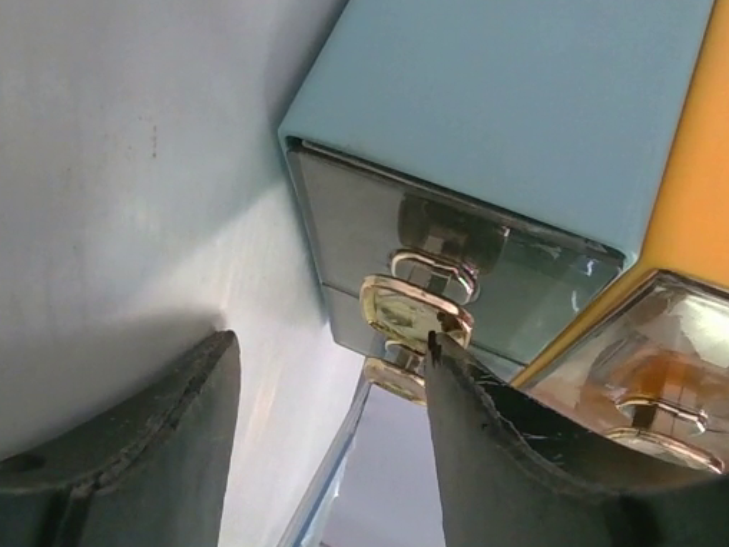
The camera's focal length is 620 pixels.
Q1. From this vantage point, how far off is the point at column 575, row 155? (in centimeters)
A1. 12.1 cm.

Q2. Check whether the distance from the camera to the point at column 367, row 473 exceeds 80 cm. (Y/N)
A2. N.

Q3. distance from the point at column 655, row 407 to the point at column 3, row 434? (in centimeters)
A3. 15.1 cm.

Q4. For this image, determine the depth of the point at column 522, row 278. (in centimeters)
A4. 13.5 cm.

